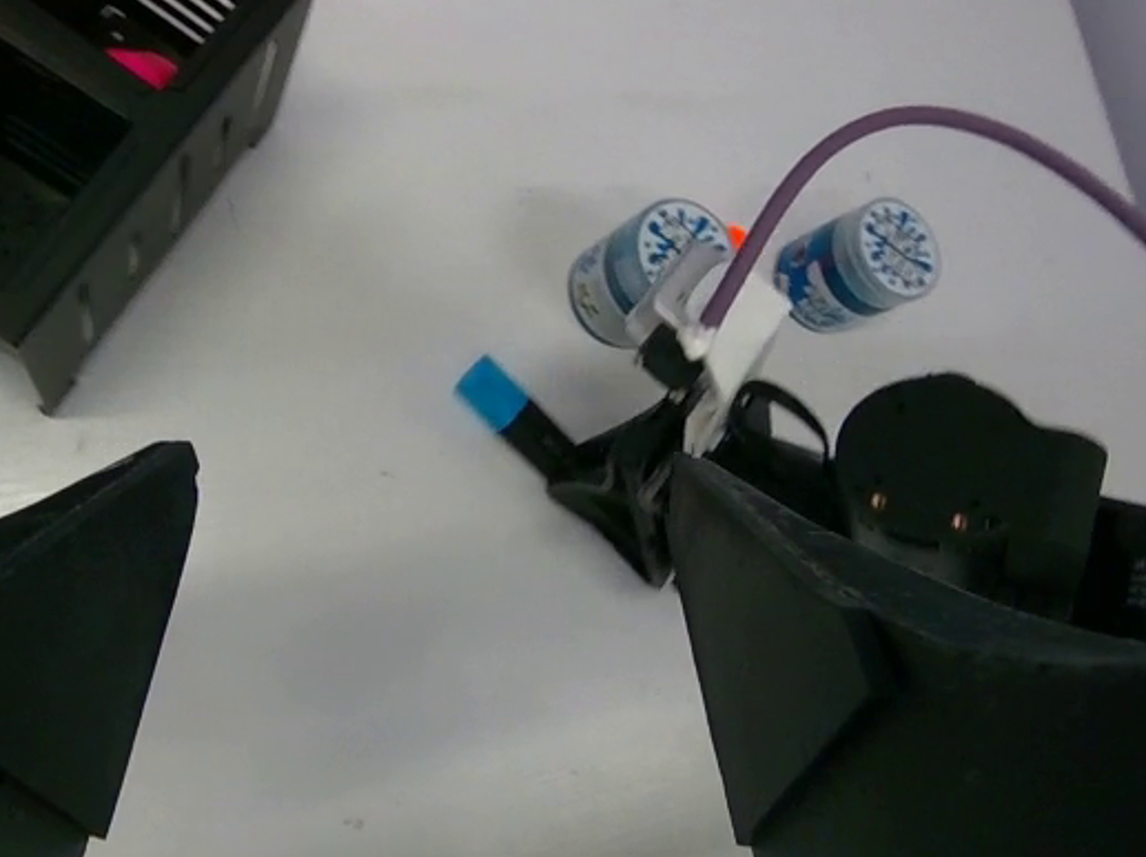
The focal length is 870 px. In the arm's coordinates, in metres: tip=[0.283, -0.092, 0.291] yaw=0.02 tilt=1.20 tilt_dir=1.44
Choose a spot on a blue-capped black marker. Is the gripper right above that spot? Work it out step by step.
Blue-capped black marker: pixel (497, 397)
Where the gripper would land: (229, 568)
Offset right in the picture ~ 0.128 m
Offset up in the picture ~ 0.089 m
Picture right, in the arm's axes = (cos(yaw), sin(yaw)) = (cos(0.02), sin(0.02)) = (1.000, 0.020)
Picture up, in the arm's axes = (-sin(yaw), cos(yaw)) = (-0.020, 1.000)
Move = offset right * picture right + offset up * picture up = 0.128 * (1.000, 0.020) + 0.089 * (-0.020, 1.000) = (0.126, 0.092) m
Goal = tip + move = (0.283, -0.092) + (0.126, 0.092) = (0.409, 0.000) m
Length of the move = sqrt(0.126**2 + 0.092**2) = 0.156 m
Lined up (within 0.02 m)? 0.156 >= 0.02, so no
